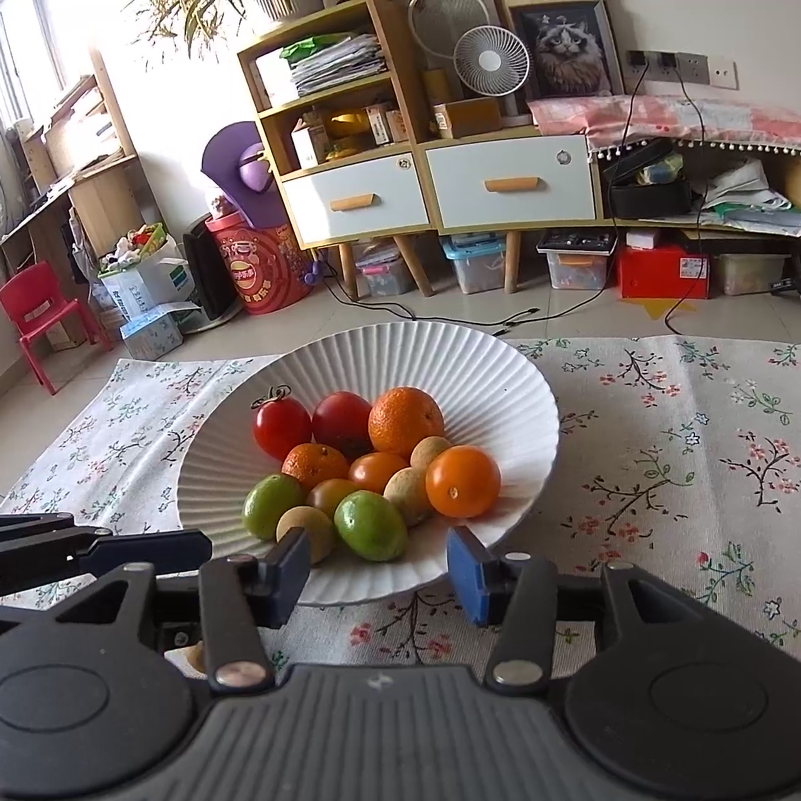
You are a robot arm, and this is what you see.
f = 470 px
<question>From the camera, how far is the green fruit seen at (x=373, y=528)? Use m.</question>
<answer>0.188 m</answer>
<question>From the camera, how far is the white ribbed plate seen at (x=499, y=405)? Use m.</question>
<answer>0.251 m</answer>
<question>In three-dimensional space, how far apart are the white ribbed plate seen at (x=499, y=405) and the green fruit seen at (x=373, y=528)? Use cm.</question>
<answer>10.7 cm</answer>
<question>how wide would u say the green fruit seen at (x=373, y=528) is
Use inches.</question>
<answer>1.3 in</answer>
